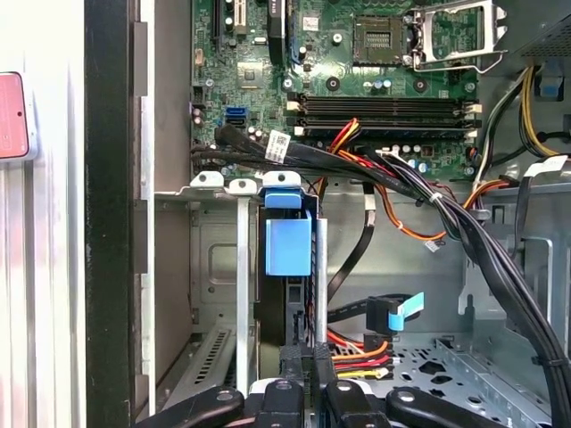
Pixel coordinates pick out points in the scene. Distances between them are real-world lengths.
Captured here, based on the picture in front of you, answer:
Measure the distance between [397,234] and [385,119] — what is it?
102 mm

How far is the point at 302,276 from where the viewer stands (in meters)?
0.168

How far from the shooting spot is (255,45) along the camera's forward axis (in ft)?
0.984

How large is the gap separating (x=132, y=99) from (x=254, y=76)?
172 mm

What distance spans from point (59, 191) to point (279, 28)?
0.788ft

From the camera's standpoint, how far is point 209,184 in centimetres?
16.1

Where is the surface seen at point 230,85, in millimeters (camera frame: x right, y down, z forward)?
(-45, -113, 300)

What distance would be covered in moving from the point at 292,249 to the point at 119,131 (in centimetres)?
8.9

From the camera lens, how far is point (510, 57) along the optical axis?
275mm

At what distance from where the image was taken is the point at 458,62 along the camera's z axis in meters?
0.292

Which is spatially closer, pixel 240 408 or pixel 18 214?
pixel 240 408

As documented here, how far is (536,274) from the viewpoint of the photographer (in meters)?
0.251

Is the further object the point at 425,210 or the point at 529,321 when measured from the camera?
the point at 425,210

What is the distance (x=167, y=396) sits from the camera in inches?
7.86

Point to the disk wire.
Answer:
(361, 359)

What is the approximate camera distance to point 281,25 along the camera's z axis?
233 millimetres

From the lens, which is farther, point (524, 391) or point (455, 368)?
point (455, 368)

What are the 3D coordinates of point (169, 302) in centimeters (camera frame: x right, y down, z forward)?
(-7.9, 5.9, 24.4)
